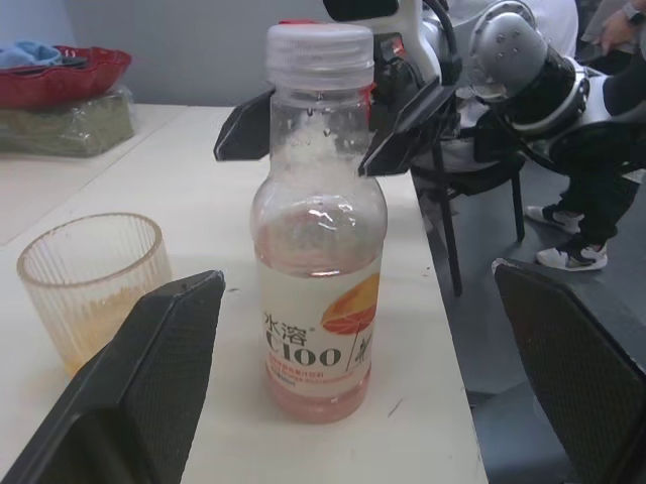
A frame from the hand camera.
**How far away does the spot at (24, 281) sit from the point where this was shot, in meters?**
The spot at (24, 281) sits about 0.186 m away.

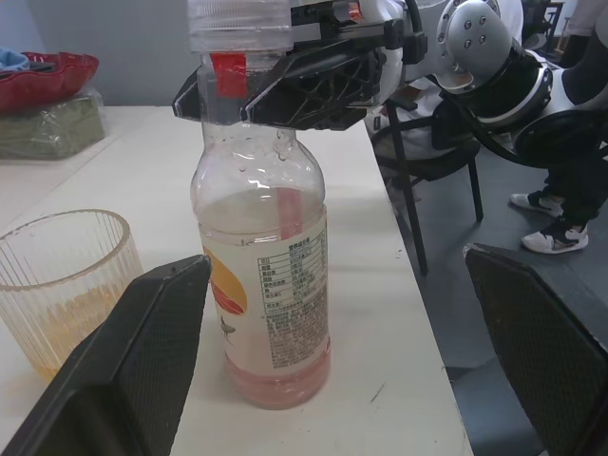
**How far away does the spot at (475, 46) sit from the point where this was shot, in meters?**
The spot at (475, 46) sits about 0.244 m away.

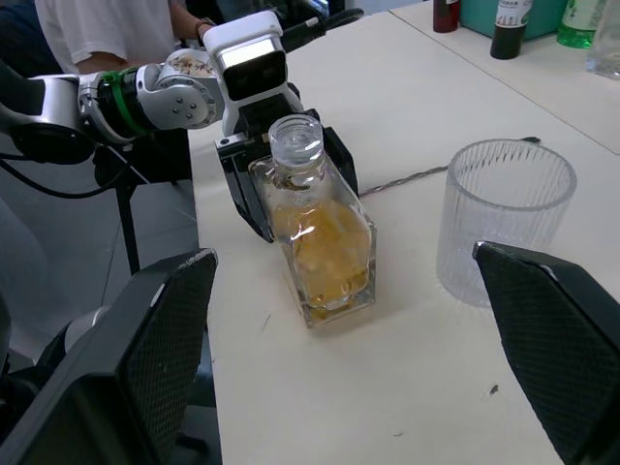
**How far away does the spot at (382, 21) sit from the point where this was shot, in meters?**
The spot at (382, 21) sits about 0.659 m away.

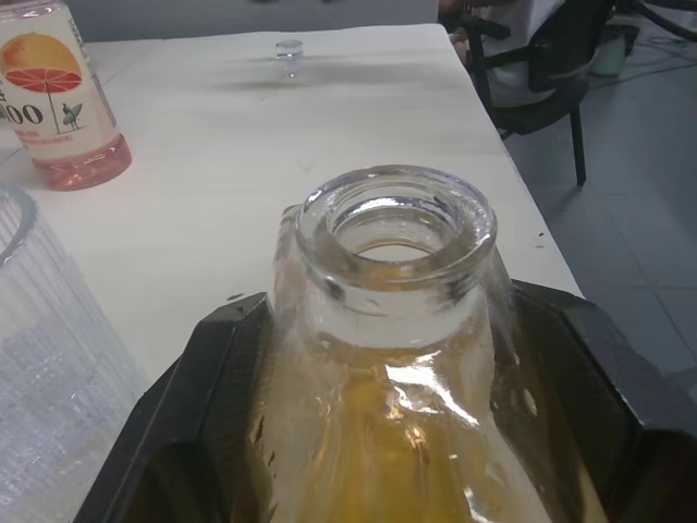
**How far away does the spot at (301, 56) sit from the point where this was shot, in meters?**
The spot at (301, 56) sits about 0.494 m away.

